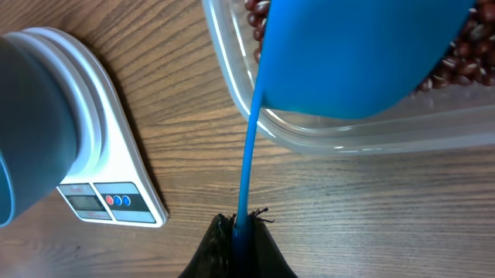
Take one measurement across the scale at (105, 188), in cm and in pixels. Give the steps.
True span ≈ 21.6 cm
Edges: (39, 28), (122, 225)
Span in pixels = √((122 − 39)² + (225 − 28)²) = 214 px
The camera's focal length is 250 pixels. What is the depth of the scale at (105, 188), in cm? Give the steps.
Depth = focal length × true span / span in pixels = 250 × 21.6 / 214 = 25.2 cm
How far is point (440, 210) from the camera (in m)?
0.163
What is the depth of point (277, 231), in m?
0.223
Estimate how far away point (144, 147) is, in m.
0.254
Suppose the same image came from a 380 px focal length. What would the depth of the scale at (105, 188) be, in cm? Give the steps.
Depth = focal length × true span / span in pixels = 380 × 21.6 / 214 = 38.4 cm
